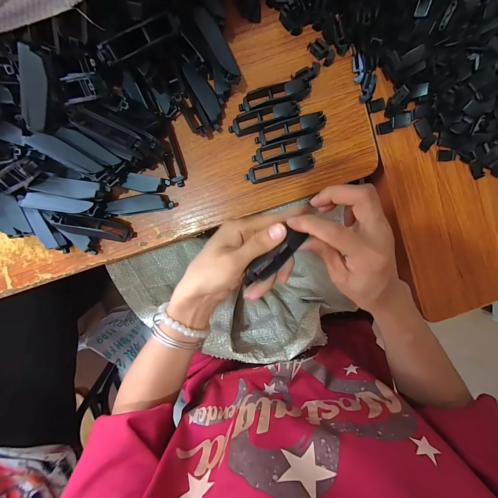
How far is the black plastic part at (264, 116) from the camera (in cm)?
25.8
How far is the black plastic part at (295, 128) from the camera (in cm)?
26.1
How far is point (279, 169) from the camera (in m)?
0.257
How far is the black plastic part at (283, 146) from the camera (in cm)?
26.3
